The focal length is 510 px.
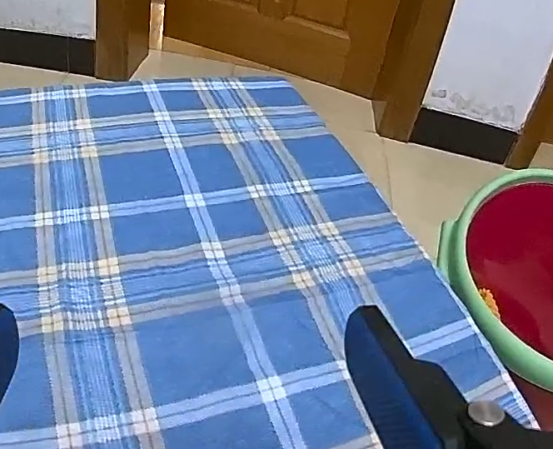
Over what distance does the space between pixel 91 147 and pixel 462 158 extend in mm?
1394

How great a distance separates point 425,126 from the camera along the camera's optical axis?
1.506 m

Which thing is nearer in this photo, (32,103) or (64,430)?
(64,430)

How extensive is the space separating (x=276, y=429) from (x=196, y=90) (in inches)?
12.83

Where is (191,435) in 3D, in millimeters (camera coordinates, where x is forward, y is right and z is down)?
(234, -38, 104)

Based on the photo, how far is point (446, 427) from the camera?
0.079 m

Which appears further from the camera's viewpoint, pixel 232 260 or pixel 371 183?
pixel 371 183

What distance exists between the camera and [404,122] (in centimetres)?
150.1

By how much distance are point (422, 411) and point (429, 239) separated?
48.47 inches

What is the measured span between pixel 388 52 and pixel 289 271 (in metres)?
1.367

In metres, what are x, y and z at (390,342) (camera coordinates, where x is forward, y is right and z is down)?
(0.104, 0.024, 0.025)

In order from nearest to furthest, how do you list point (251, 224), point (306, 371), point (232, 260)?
point (306, 371) < point (232, 260) < point (251, 224)

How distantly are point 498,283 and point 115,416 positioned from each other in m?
0.494

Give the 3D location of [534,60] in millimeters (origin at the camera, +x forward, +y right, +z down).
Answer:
(1317, 777, -450)

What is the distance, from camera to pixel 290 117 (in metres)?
0.464

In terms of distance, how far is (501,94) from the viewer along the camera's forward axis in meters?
1.410

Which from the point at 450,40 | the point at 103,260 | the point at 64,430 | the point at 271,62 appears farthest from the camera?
the point at 271,62

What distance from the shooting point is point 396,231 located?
37.6cm

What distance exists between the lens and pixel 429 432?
0.078 meters

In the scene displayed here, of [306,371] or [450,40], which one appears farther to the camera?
[450,40]

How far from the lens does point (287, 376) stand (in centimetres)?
27.0

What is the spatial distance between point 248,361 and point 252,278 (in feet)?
0.196

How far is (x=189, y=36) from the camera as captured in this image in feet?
5.621
